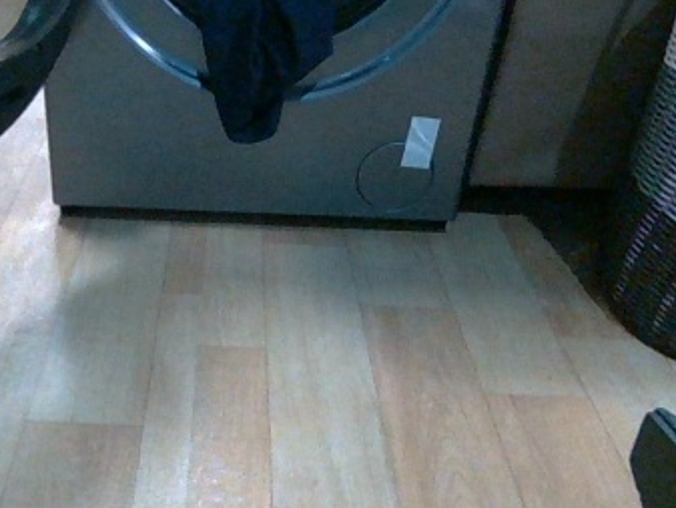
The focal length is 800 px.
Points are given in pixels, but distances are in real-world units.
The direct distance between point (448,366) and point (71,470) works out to 472 mm.
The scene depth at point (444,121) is 1133 mm.
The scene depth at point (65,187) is 1135 mm.
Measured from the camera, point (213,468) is 810 mm away.
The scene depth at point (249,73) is 1018 mm.
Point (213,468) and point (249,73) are 496 mm apart.
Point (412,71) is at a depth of 1085 mm.
